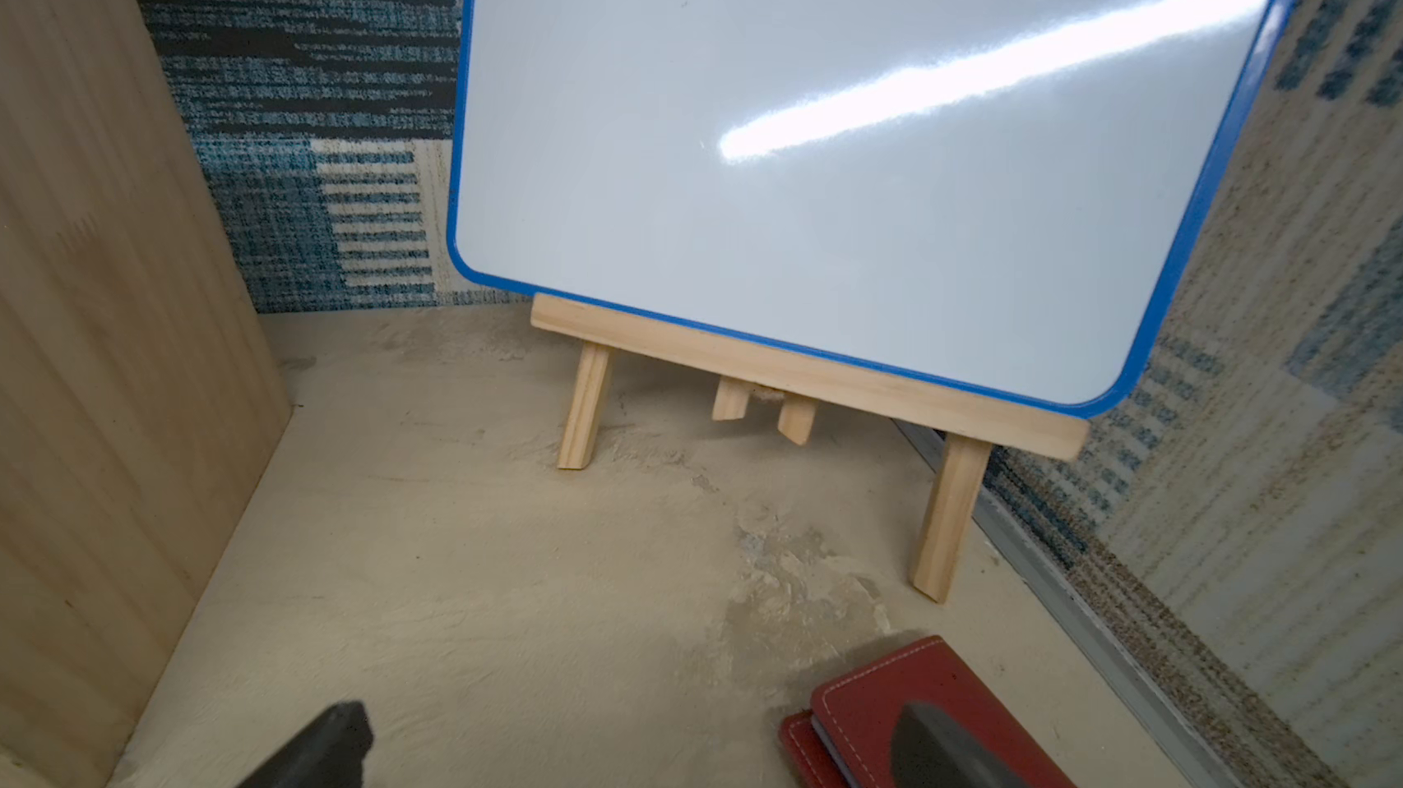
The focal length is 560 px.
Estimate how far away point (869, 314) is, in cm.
22.5
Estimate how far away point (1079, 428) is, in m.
0.198
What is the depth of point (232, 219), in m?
0.418
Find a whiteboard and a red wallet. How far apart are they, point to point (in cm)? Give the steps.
Whiteboard: pixel (884, 153), depth ≈ 21.2 cm
Red wallet: pixel (857, 707), depth ≈ 19.0 cm
Difference in the image plane ≈ 18.8 cm
Depth difference = 21.2 - 19.0 = 2.2 cm
Distance = √(difference in the image plane² + depth difference²) = √(18.8² + 2.2²) = 18.9 cm
